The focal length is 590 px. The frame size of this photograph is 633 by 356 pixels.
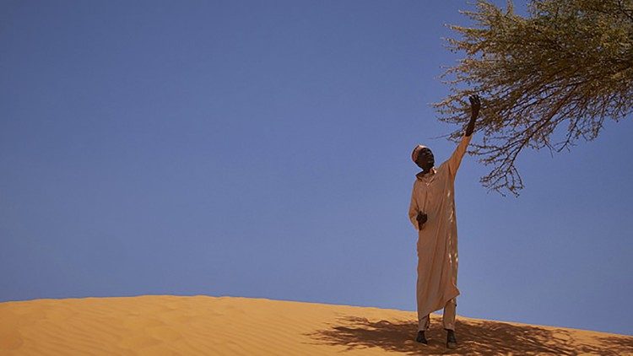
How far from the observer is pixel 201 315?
865 centimetres

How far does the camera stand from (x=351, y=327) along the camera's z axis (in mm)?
8961

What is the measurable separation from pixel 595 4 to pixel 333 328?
651 cm

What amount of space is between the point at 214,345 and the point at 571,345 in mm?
5374

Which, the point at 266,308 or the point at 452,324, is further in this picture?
the point at 266,308

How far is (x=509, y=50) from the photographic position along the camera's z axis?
952 cm

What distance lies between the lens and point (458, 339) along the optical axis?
8.34 meters

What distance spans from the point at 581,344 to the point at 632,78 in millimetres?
4357

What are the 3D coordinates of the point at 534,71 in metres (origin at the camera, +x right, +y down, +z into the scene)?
(3.65, -1.79, 9.83)

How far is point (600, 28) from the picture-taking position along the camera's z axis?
9.02 m

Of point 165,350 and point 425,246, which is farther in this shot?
point 425,246

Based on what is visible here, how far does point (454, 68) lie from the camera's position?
11.0m

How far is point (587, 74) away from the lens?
382 inches

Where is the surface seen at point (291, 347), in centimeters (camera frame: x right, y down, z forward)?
(-31, 208, 723)

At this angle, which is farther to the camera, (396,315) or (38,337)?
(396,315)

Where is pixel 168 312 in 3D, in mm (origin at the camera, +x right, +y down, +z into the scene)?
(-2206, 2005, 8750)

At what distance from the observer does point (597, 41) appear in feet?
29.2

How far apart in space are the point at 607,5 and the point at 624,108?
96.6 inches

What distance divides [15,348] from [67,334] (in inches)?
29.2

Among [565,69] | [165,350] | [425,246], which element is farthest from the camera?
[565,69]

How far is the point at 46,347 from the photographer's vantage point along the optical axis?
22.4ft

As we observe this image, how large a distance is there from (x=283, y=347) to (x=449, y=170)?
3.20 meters

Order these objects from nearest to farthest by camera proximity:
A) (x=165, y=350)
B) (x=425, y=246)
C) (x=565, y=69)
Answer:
(x=165, y=350) → (x=425, y=246) → (x=565, y=69)
